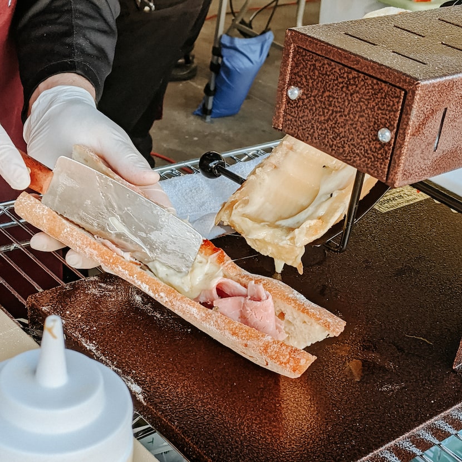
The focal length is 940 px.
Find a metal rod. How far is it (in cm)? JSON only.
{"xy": [349, 215], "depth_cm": 78.0}
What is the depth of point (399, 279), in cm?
83.8
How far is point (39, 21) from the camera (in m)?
0.946
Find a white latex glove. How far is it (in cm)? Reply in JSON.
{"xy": [87, 130], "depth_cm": 87.4}
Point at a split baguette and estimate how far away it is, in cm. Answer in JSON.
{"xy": [192, 308], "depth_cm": 74.1}
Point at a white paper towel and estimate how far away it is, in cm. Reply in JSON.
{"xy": [205, 196], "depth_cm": 98.9}
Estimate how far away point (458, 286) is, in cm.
84.0
